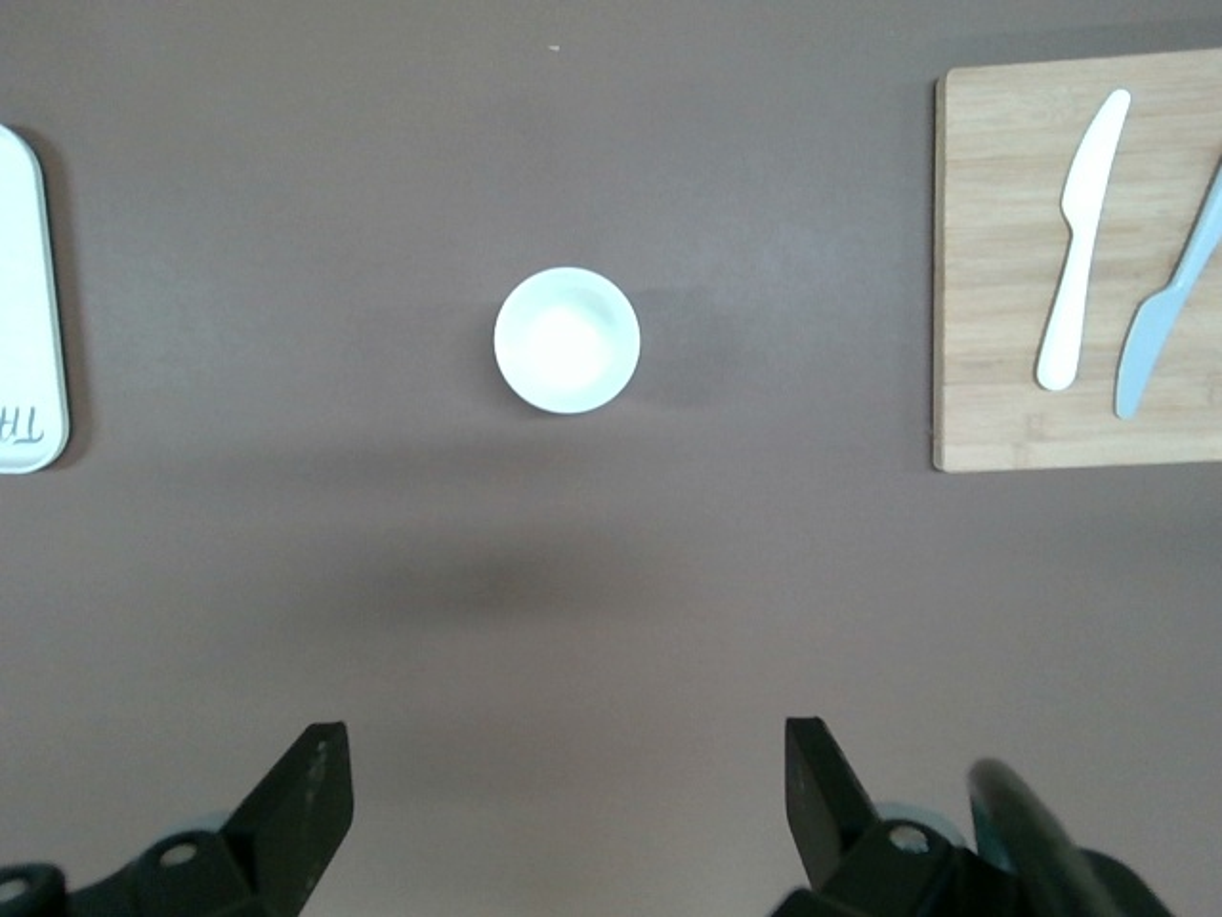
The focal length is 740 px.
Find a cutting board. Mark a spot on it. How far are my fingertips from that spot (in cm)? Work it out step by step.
Where the fingertips would meet: pixel (566, 730), depth: about 16.4 cm
Cutting board: pixel (1012, 123), depth: about 42.9 cm
Forward = object depth - fingertip depth = 42.9 - 16.4 = 26.5 cm
Right of the fingertips: about 24.4 cm
Down from the fingertips: about -25.8 cm
Total distance = sqrt(forward^2 + right^2 + down^2) = sqrt(26.5^2 + 24.4^2 + (-25.8)^2) = 44.3 cm
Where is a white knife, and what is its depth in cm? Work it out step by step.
Location: (1083, 191)
Opposite edges: (1048, 389), (1105, 100)
Size in the image = sqrt((1105 - 1048)^2 + (389 - 100)^2) = 295 px
True size: about 16.9 cm
Depth = focal length * true size / size in the image = 740 * 16.9 / 295 = 42.4 cm
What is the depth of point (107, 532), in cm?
49.7
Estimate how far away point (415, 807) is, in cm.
52.0
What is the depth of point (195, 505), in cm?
49.2
